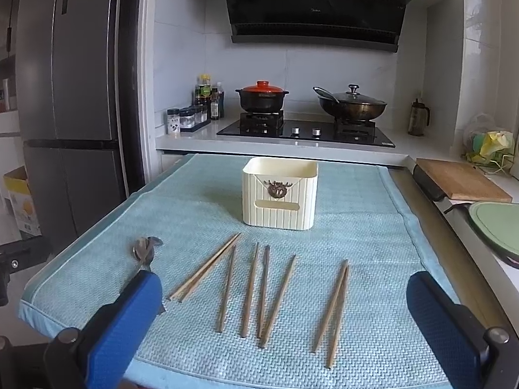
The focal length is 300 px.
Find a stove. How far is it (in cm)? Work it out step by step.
Pixel: (259, 125)
Endpoints: (236, 121), (383, 132)
Size in pixels = sqrt((383 - 236)**2 + (132 - 121)**2) = 147 px
Physical size ~ 71.5 cm
Depth = focal length * physical size / size in pixels = 300 * 71.5 / 147 = 145.9 cm
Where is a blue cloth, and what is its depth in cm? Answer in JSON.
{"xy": [385, 373], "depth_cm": 31.1}
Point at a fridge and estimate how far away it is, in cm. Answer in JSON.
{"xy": [66, 20], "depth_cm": 96.4}
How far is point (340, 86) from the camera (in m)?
1.562
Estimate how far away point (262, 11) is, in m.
1.304
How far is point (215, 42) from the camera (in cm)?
154.4
